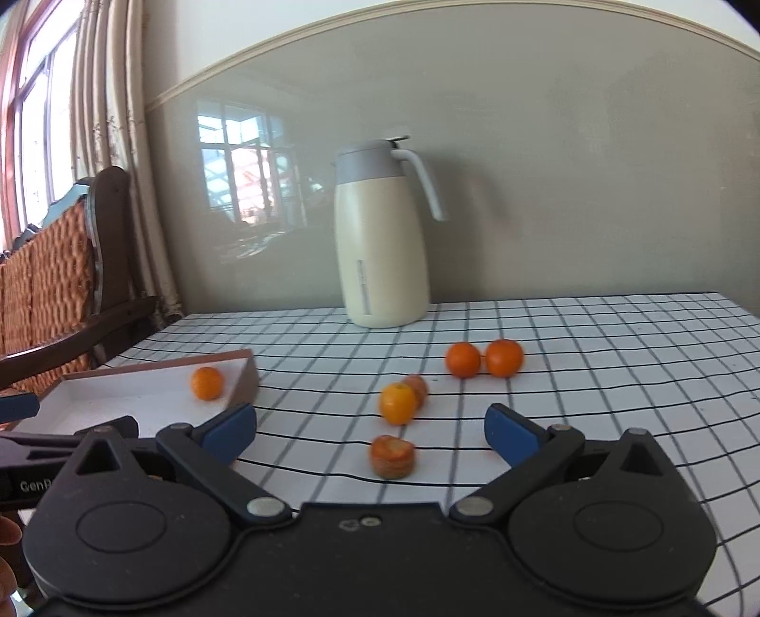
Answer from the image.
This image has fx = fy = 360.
### Does the flat brownish fruit seen at x=392, y=457 miss out on being the less distant of it and the cream thermos jug seen at x=380, y=238 from the lens?
no

### Comparing closeness to the camera, which of these claims is accurate: the cream thermos jug seen at x=380, y=238 is nearer or the flat brownish fruit seen at x=392, y=457 is nearer?
the flat brownish fruit is nearer

### In standard pixel coordinates, does the yellow-orange fruit seen at x=398, y=404 have a smaller x-coordinate than the orange seen at x=207, y=383?
no

### Sweeping the orange seen at x=207, y=383 closer to the yellow-orange fruit seen at x=398, y=404: fingers go on which side of the orange seen at x=207, y=383, left or right, in the camera view?
left

### Scanning this photo from bottom to top, which of the cream thermos jug seen at x=380, y=238 or the flat brownish fruit seen at x=392, y=457 do you reach last?
the cream thermos jug

